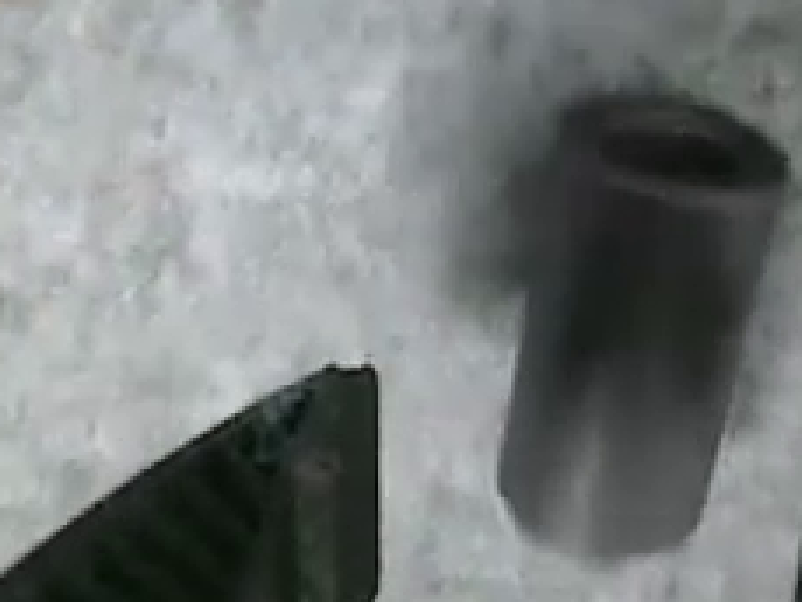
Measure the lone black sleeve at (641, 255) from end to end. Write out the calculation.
True span ≈ 3.8 cm
Opposite edges: (564, 550), (683, 96)
Span in pixels = √((683 − 564)² + (550 − 96)²) = 469 px
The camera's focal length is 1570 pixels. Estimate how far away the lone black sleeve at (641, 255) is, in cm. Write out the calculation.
Depth = focal length × true span / span in pixels = 1570 × 3.8 / 469 = 12.7 cm
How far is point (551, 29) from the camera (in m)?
0.127
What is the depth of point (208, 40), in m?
0.128
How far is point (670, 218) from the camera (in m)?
0.114
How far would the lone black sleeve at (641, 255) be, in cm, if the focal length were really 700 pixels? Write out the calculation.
Depth = focal length × true span / span in pixels = 700 × 3.8 / 469 = 5.7 cm
